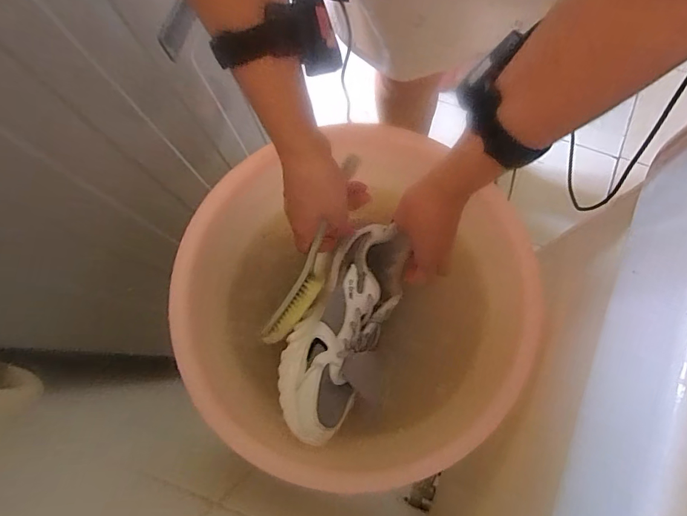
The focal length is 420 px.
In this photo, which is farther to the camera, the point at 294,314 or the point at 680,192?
the point at 294,314

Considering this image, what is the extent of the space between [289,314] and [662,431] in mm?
356

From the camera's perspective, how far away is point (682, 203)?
0.23 metres

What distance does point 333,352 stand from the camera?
0.44 meters

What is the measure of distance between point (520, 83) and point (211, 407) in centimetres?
38.9

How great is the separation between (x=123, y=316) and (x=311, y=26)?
0.48 meters

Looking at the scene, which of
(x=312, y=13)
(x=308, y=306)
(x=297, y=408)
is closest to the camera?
(x=312, y=13)

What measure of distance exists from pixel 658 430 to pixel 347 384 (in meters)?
0.31

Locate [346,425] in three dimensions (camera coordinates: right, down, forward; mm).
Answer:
(3, 188, 464)

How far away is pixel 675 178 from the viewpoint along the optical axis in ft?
0.82

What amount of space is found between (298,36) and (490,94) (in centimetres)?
16.5

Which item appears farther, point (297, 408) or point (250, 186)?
point (250, 186)

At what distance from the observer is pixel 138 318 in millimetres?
642

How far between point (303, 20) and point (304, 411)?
0.36m

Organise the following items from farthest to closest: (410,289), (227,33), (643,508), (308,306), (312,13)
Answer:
(410,289)
(308,306)
(312,13)
(227,33)
(643,508)

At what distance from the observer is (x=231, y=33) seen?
327mm

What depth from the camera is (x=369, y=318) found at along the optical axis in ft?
1.53

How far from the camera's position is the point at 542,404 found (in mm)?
377

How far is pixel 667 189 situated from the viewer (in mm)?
252

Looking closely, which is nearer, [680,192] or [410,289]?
[680,192]

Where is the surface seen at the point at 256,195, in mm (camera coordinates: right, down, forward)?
(-98, -70, 489)

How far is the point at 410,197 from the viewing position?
1.367 feet

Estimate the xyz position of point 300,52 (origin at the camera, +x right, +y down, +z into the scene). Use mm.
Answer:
(-35, -168, 357)
